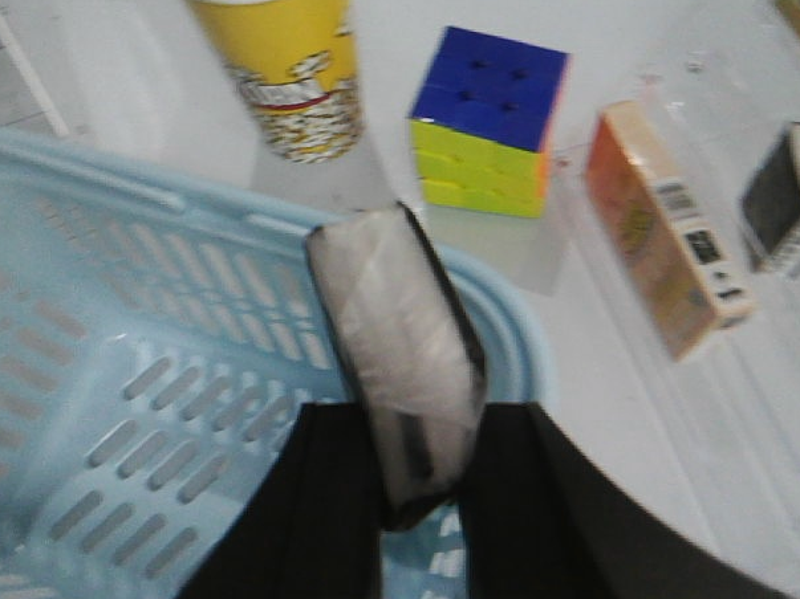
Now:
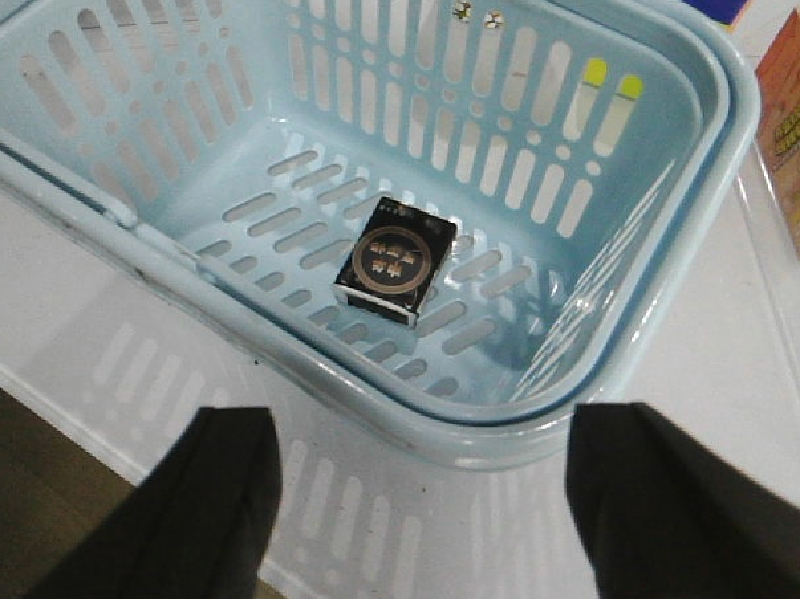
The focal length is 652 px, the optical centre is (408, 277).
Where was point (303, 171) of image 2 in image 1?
[160, 385]
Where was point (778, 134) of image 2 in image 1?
[623, 229]
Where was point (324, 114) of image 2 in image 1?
[164, 321]
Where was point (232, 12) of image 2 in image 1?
[28, 277]
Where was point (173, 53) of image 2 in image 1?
out of view
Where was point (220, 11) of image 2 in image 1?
[9, 283]
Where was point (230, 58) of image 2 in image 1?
[43, 314]
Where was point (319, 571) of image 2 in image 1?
out of view
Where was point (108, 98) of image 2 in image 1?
out of view
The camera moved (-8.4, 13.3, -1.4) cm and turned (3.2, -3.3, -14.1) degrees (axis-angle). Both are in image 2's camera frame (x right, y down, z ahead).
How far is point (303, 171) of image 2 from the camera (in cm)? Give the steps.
Match in image 1: (160, 385)
Lens distortion: small
Corrected for the turn = (160, 385) rotated by (-3.2, 3.3, 14.1) degrees = (177, 361)
Parallax in y = 361 - 171 = 190 px
Pixels from centre = 361 - 277 = 84 px
Depth = (focal length * move down - pixels from centre * move ahead) / parallax = (652 * 13.3 - 84 * (-1.4)) / 190 = (8671.6 - (-117.6)) / 190 = 8789.2 / 190 = 46.3 cm
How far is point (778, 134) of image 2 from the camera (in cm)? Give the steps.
Match in image 1: (623, 229)
Lens distortion: small
Corrected for the turn = (623, 229) rotated by (-3.2, 3.3, 14.1) degrees = (666, 324)
Parallax in y = 324 - 134 = 190 px
Pixels from centre = 324 - 277 = 47 px
Depth = (focal length * move down - pixels from centre * move ahead) / parallax = (652 * 13.3 - 47 * (-1.4)) / 190 = (8671.6 - (-65.8)) / 190 = 8737.4 / 190 = 46.0 cm
